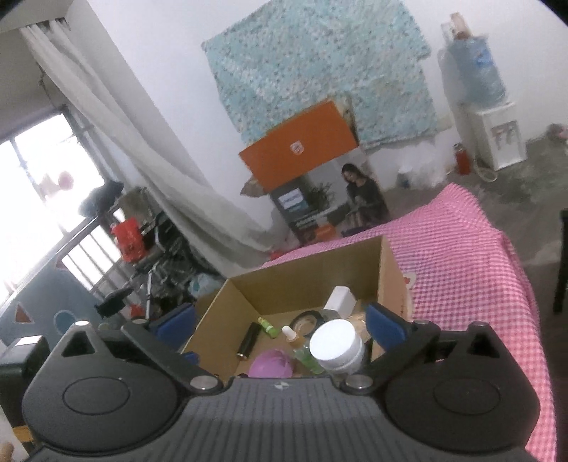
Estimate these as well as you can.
range point x=165, y=358 to point x=271, y=160 (centimeters):
104.0
point x=86, y=200 distance to camera (centimeters):
163.0
pink checked cloth pixel:
x=472, y=270
